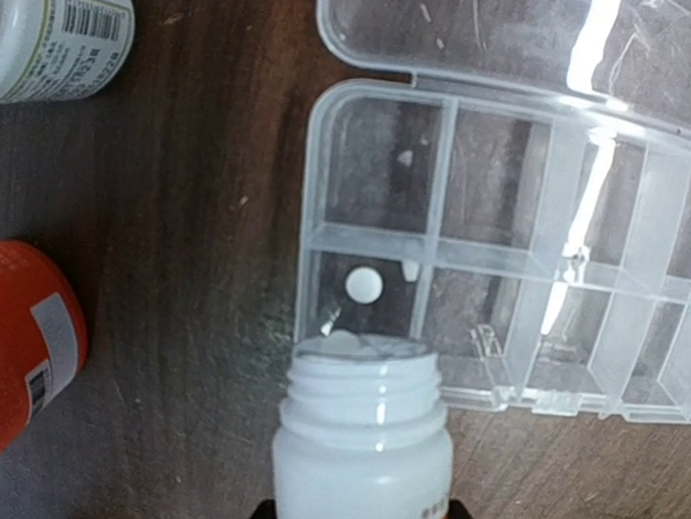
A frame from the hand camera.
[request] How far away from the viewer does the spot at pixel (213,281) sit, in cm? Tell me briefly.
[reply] About 11.4cm from the camera.
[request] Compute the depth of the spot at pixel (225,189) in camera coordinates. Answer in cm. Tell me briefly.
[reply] The camera is 10.5cm from the spot at pixel (225,189).
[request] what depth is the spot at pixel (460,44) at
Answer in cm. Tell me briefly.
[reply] 8.8cm or so.
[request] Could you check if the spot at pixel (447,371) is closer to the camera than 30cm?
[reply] yep
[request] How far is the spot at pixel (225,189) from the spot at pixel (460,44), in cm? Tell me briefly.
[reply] Around 6.3cm, point to point.
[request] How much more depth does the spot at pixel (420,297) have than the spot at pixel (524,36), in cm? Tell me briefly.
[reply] Roughly 2.1cm farther from the camera.
